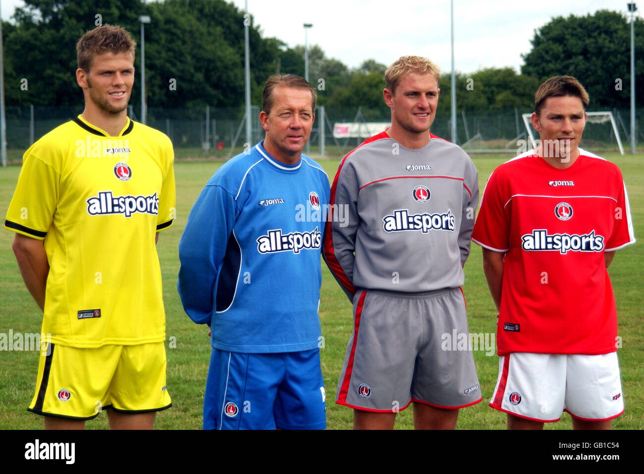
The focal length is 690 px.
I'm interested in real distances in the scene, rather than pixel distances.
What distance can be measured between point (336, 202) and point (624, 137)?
4765 centimetres

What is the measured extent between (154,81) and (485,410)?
2085 inches

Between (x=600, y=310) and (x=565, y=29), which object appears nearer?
(x=600, y=310)

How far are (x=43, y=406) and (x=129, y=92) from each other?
1.54 meters

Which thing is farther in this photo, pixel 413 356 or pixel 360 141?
pixel 360 141

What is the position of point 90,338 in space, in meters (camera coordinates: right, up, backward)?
(-1.08, -0.47, -3.21)

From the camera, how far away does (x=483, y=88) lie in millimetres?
59750

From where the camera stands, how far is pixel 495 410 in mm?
5172

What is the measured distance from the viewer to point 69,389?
316cm

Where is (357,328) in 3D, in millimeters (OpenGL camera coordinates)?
(185, -478, -3607)

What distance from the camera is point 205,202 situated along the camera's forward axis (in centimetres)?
346

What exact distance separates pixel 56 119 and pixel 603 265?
41.9m

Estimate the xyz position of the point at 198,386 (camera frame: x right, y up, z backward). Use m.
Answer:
(-1.01, -1.22, -5.64)

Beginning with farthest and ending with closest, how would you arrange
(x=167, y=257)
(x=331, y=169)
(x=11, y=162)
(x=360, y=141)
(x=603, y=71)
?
(x=603, y=71) → (x=360, y=141) → (x=11, y=162) → (x=331, y=169) → (x=167, y=257)

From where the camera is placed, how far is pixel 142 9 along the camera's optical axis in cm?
5344

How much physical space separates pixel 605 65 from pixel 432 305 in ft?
203

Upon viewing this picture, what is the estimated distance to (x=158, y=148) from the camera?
11.5ft

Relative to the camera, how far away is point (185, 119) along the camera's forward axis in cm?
4875

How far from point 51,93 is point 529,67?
134 feet

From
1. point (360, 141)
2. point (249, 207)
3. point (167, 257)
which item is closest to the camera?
point (249, 207)

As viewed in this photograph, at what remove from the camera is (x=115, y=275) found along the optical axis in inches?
128

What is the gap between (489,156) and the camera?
4253 centimetres

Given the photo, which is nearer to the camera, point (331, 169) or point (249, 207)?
point (249, 207)
